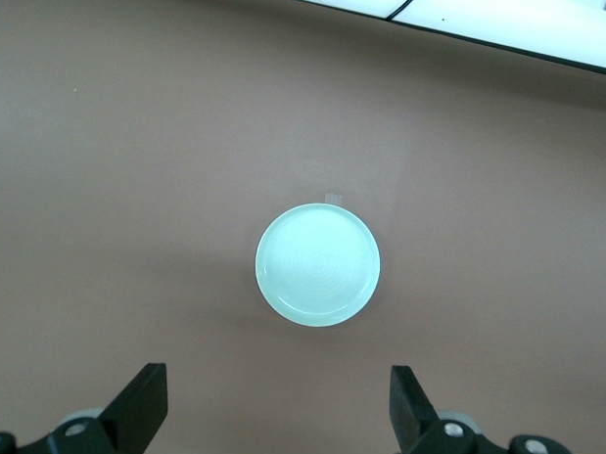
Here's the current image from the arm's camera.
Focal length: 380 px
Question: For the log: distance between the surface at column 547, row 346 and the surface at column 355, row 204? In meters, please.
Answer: 0.372

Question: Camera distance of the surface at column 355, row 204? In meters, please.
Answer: 0.575

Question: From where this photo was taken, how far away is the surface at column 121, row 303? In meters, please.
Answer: 0.584

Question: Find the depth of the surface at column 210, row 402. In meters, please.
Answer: 0.591

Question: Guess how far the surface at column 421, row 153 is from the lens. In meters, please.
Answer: 0.570

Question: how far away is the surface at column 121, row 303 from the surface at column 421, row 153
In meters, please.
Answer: 0.513

